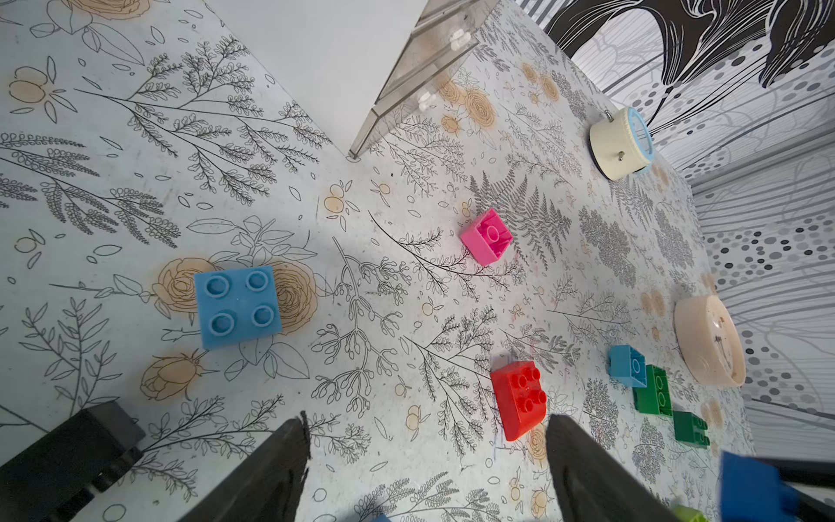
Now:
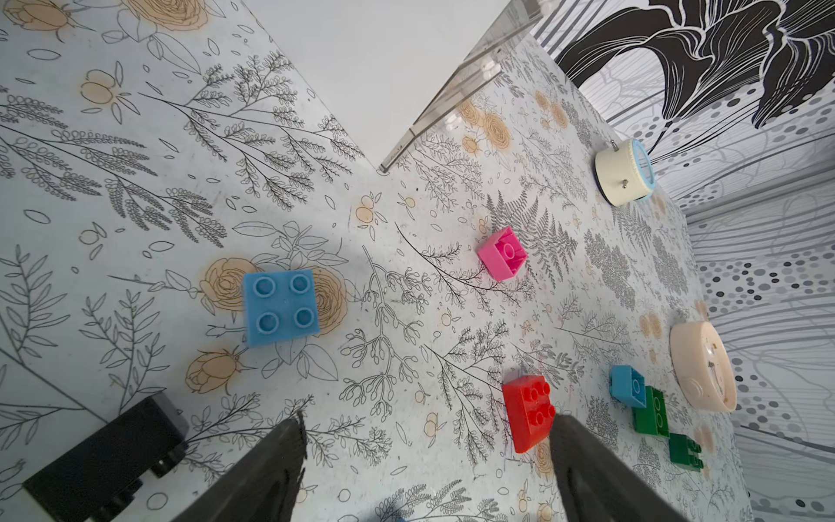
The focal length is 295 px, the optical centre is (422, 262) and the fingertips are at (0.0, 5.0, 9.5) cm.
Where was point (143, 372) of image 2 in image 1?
[93, 382]
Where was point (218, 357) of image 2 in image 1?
[175, 362]
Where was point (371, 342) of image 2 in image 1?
[345, 337]
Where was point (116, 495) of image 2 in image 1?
[53, 513]
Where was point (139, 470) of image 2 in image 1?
[84, 483]
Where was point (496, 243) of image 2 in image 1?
[479, 226]
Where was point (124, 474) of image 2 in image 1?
[69, 489]
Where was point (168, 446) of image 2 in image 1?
[110, 457]
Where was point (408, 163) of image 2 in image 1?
[381, 148]
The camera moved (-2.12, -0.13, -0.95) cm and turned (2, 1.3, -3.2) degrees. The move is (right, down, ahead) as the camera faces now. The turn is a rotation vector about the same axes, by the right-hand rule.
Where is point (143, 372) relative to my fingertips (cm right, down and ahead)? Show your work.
Same point in image 1: (93, 382)
Lens distortion: small
Without the rotation = (93, 382) rotated by (-2, -1.3, 3.2) degrees = (66, 378)
Shift in x = 66 - 143 = -77 px
Pixels from centre = 66 - 422 = -356 px
Depth = (focal length × move right - pixels from centre × move ahead) / shift = (295 × (-2.12) - (-356) × (-0.95)) / (-77) = (-625.4 - 338.2) / (-77) = -963.6 / (-77) = 12.5 cm
Right of the camera ≈ -11.9 cm
Down from the camera ≈ 4.4 cm
From the fingertips = (right, down, depth) - fingertips = (-11.9, 4.4, 12.5) - (0.0, 5.0, 9.5) = (-11.9, -0.6, 3.0) cm
If I closed now, would that point be between the fingertips? no
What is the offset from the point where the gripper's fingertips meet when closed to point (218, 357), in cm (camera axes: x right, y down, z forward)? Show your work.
Same point in image 1: (175, 362)
Lens distortion: small
Without the rotation = (175, 362) rotated by (-2, -1.3, 3.2) degrees = (155, 361)
Shift in x = 155 - 218 = -63 px
Pixels from centre = 155 - 422 = -267 px
Depth = (focal length × move right - pixels from centre × move ahead) / shift = (295 × (-2.12) - (-267) × (-0.95)) / (-63) = (-625.4 - 253.65) / (-63) = -879.05 / (-63) = 14.0 cm
Right of the camera ≈ -9.7 cm
Down from the camera ≈ 4.2 cm
From the fingertips = (right, down, depth) - fingertips = (-9.7, 4.2, 14.0) - (0.0, 5.0, 9.5) = (-9.7, -0.8, 4.5) cm
If I closed now, would that point be between the fingertips? no
